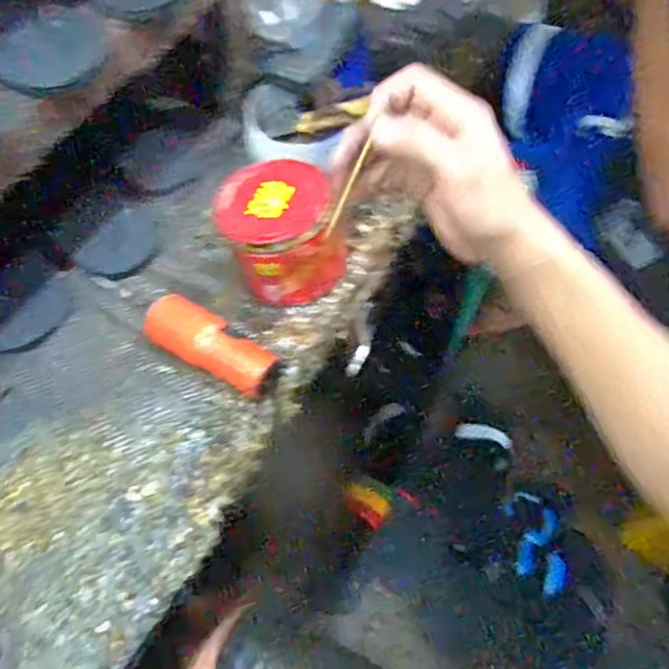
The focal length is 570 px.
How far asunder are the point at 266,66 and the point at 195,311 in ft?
0.96

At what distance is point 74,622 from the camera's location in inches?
16.54

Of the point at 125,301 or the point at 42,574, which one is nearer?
the point at 42,574

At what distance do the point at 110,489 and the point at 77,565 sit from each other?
2.31 inches

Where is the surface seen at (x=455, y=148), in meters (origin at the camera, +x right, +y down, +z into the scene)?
(0.074, -0.114, 0.351)

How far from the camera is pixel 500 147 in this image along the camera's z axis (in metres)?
0.36

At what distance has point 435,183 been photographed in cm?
35.4

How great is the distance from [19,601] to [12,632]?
0.02 metres

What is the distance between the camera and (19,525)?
17.98 inches

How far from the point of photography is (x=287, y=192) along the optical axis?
0.49 m

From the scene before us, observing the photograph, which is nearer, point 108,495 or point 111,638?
point 111,638

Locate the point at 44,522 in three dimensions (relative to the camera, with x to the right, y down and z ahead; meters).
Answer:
(-0.233, 0.151, 0.457)

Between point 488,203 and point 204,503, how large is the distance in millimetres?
307

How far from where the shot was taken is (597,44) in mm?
834

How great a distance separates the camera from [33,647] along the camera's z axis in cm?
41.0

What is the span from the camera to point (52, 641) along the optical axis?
413mm

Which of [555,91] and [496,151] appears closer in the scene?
[496,151]

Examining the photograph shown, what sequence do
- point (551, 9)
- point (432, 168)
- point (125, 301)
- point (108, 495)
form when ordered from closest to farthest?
1. point (432, 168)
2. point (108, 495)
3. point (125, 301)
4. point (551, 9)

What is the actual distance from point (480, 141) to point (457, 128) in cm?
1.6

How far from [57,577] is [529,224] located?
42.4cm

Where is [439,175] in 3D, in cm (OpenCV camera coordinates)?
(6.4, -9.7, 34.9)

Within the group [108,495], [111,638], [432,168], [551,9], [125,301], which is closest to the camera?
[432,168]

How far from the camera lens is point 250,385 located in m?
0.47
